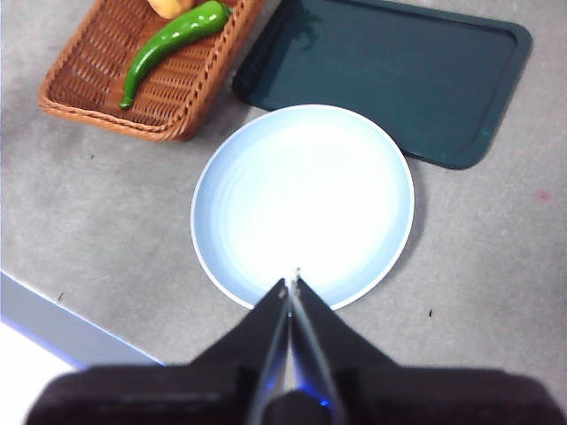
Estimate the distance from the camera to point (423,83). In centimetres, please. 38.4 cm
Please tell me the depth of the blue plate near (301,199) as seen from the camera. In centimetres, please. 37.7 cm
I need to know if point (44,370) is closer than 30 cm to the camera. No
depth of point (541,187)
In centimetres, please. 32.9 cm
How far is the blue plate near (301,199) from point (10,101)? In centimetres, please. 43.0 cm
am i right that point (10,101) is further from camera than point (547,130) Yes
